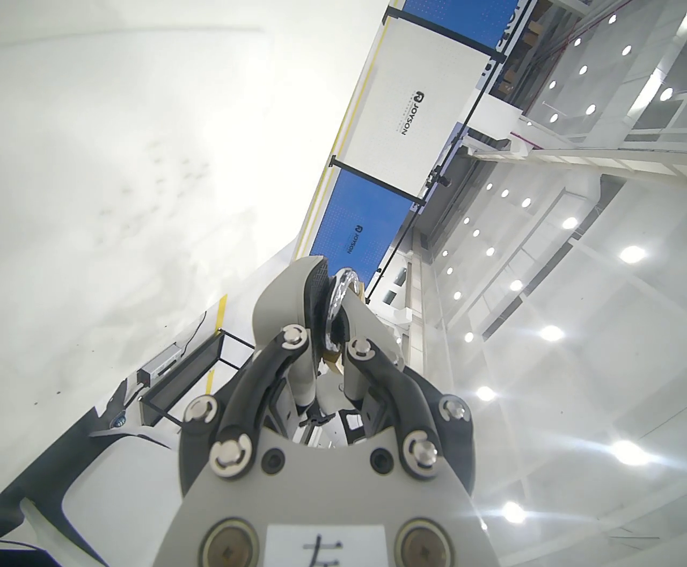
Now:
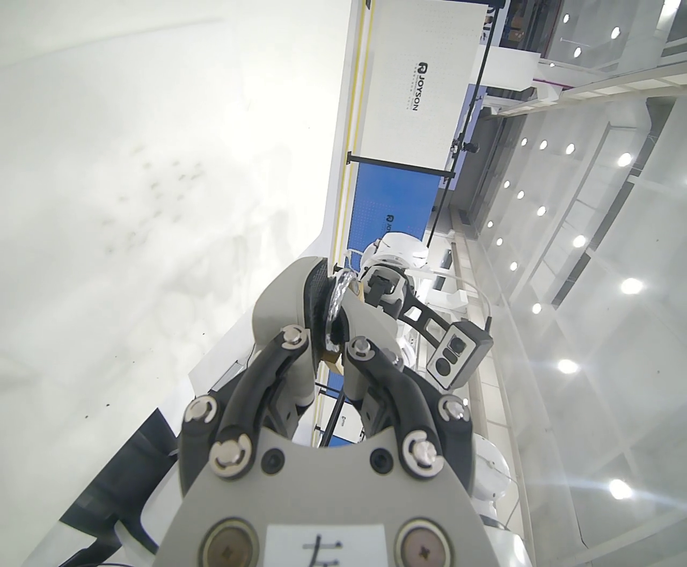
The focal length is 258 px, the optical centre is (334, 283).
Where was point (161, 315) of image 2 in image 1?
[132, 307]
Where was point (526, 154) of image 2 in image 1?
[488, 198]
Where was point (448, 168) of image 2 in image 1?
[421, 196]
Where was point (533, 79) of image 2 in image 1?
[510, 132]
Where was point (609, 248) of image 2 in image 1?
[539, 296]
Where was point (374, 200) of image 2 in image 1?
[348, 208]
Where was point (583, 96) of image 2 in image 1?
[549, 159]
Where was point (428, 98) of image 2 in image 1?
[417, 126]
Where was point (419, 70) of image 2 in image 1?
[416, 98]
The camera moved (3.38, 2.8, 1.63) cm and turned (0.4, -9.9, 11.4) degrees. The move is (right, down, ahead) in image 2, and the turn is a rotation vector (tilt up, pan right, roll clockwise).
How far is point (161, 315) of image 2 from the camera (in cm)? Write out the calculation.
Same point in image 1: (132, 307)
Lens distortion: too large to triangulate
Estimated depth ≈ 27.3 cm
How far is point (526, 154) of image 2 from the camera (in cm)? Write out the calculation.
Same point in image 1: (488, 198)
Lens distortion: too large to triangulate
Estimated depth ≈ 907.2 cm
